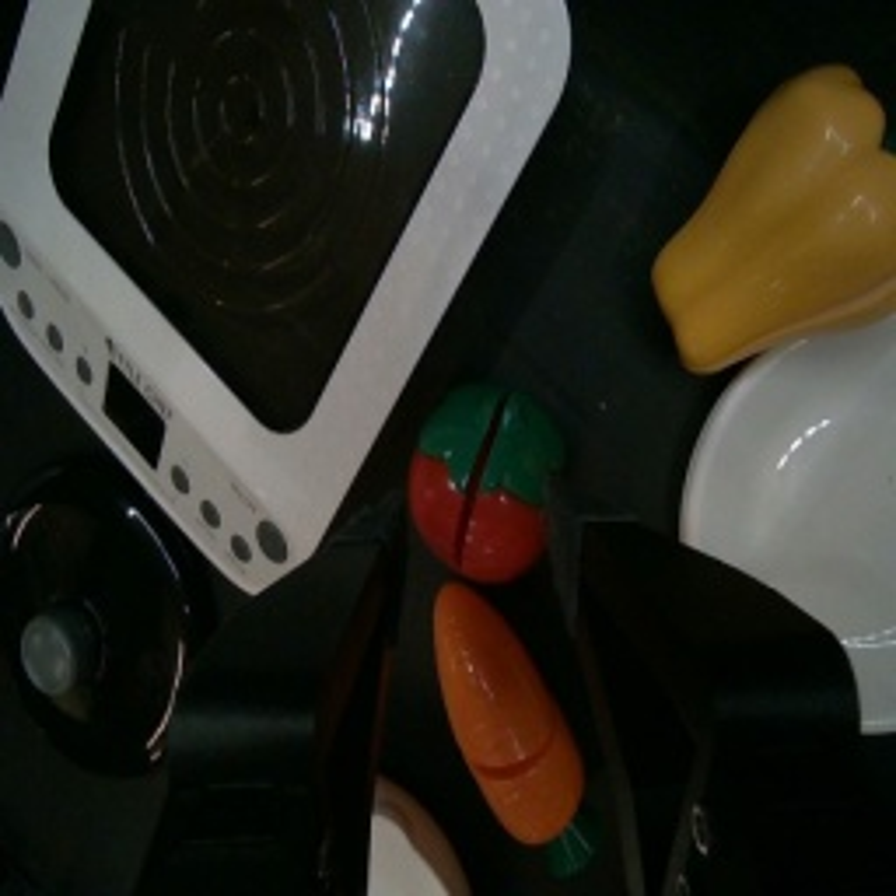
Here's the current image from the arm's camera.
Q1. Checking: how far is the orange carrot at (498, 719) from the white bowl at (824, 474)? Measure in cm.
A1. Going straight from the orange carrot to the white bowl covers 12.2 centimeters.

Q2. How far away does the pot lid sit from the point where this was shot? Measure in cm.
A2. The z-distance from the camera to the pot lid is 22.8 centimeters.

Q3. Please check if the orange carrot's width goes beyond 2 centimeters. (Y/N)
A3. Y

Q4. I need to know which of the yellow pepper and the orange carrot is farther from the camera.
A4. In terms of distance to the camera, between the yellow pepper and the orange carrot the larger belongs to the orange carrot.

